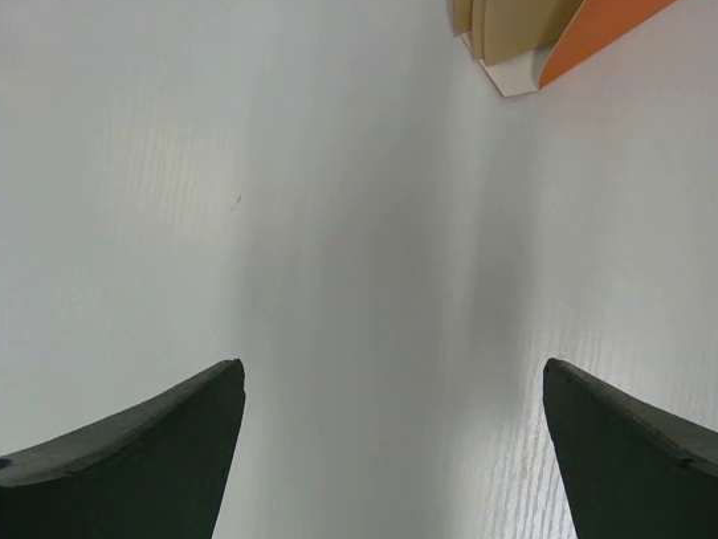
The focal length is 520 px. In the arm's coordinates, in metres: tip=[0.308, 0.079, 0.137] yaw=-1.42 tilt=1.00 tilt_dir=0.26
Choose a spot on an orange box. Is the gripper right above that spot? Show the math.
Orange box: pixel (529, 37)
Going straight down, the gripper lands at: (430, 367)
Error right in the image ≈ 0.052 m
Error up in the image ≈ 0.161 m
Image right, in the arm's axes = (cos(yaw), sin(yaw)) = (cos(-1.42), sin(-1.42)) = (0.150, -0.989)
Image up, in the arm's axes = (-sin(yaw), cos(yaw)) = (0.989, 0.150)
Move = error right × image right + error up × image up = 0.052 × (0.150, -0.989) + 0.161 × (0.989, 0.150) = (0.167, -0.027) m
Target = tip + move = (0.308, 0.079) + (0.167, -0.027) = (0.475, 0.052) m
Length of the move = √(0.167² + (-0.027)²) = 0.169 m
Lined up (within 0.02 m)? 0.169 ≥ 0.02, so no
